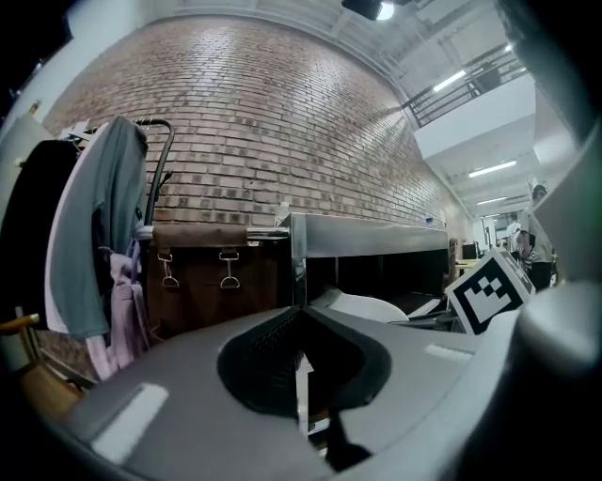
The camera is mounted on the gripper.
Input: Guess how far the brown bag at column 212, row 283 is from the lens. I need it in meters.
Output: Around 0.204 meters.
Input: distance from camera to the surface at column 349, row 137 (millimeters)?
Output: Around 996 millimeters.
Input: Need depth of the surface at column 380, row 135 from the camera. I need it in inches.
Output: Around 48.3 inches.
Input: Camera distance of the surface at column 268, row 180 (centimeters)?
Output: Around 69.3 centimeters.
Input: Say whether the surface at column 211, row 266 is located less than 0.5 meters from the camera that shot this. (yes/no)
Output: Yes.
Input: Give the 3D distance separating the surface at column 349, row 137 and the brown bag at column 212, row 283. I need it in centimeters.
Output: Around 132.3 centimeters.
